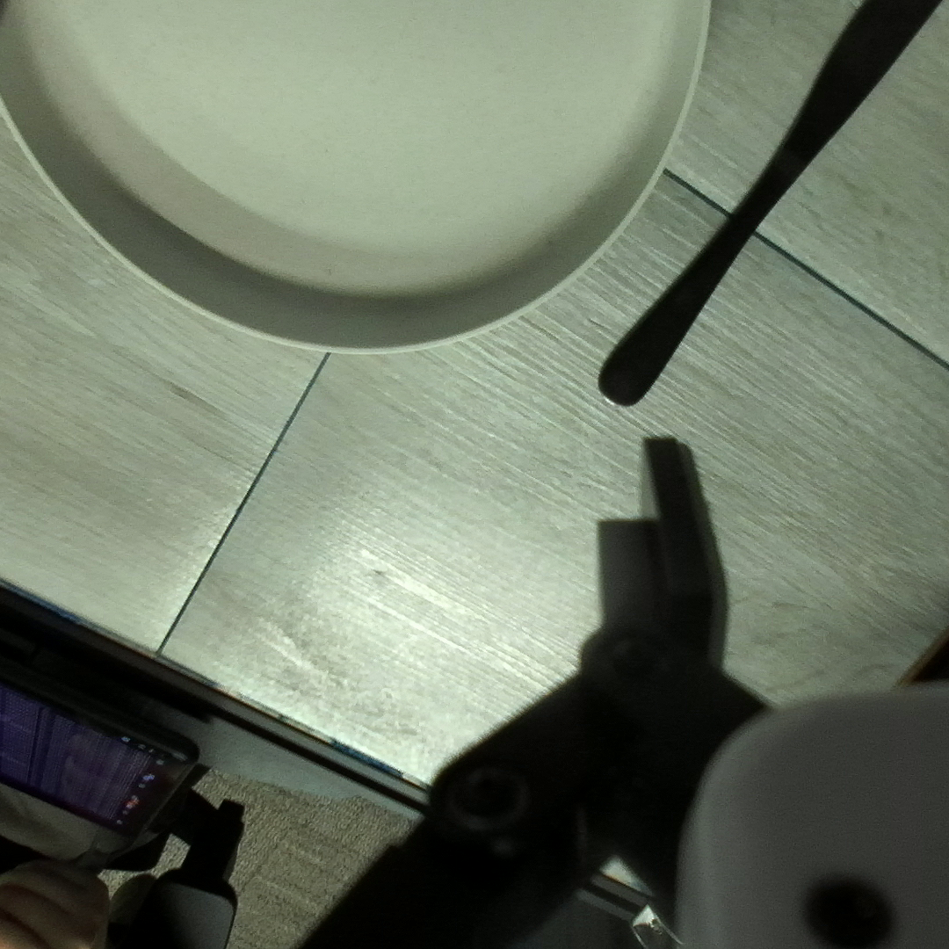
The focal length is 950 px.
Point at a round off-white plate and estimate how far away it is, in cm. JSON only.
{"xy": [361, 166], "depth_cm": 36.3}
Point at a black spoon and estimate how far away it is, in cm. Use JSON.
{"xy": [847, 90], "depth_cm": 35.6}
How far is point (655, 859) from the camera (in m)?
0.111
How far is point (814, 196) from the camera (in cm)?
37.2
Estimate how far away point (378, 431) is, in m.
0.407
